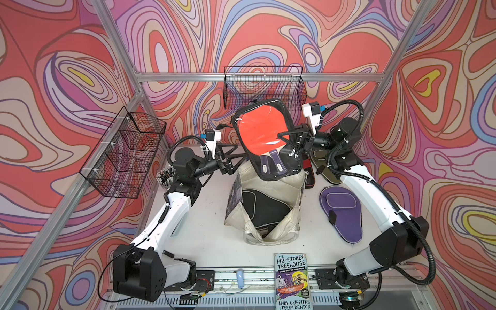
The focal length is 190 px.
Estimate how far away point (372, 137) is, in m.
1.030
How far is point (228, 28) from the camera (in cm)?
78.7
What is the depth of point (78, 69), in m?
0.622
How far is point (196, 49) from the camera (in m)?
0.837
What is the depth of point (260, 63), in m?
0.893
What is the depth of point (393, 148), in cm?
87.5
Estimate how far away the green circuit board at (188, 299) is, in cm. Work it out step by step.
Endpoints: (178, 299), (198, 299)
Physical size ≈ 7.4 cm
Size in pixels = 198 - 178 = 20 px
Distance from the camera = focal length * physical size / size in pixels = 190 * 7.4 / 20 = 70.3 cm
